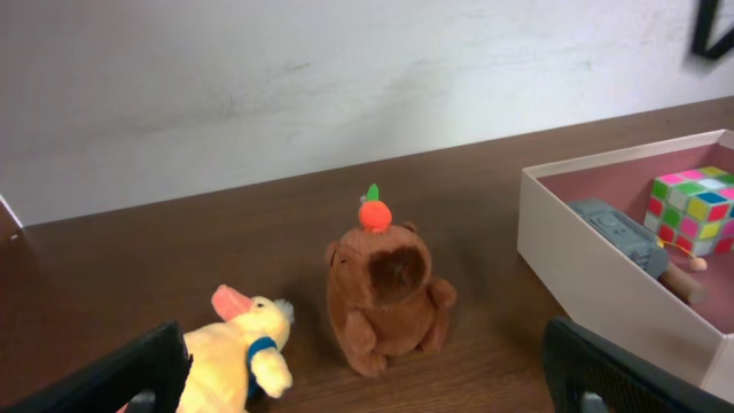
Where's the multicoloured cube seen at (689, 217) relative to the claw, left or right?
Right.

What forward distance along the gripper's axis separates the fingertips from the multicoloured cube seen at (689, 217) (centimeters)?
21.1 centimeters.

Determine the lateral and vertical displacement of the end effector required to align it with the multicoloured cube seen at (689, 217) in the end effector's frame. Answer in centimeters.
Right by 27.7 centimeters; down by 7.5 centimeters.

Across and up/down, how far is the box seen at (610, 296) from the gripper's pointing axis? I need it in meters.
Right by 0.157 meters; down by 0.084 meters.

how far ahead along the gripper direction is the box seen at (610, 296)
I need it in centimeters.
11.8 centimeters.

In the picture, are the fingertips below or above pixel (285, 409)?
Above.

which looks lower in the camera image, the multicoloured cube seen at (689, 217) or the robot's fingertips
The robot's fingertips.

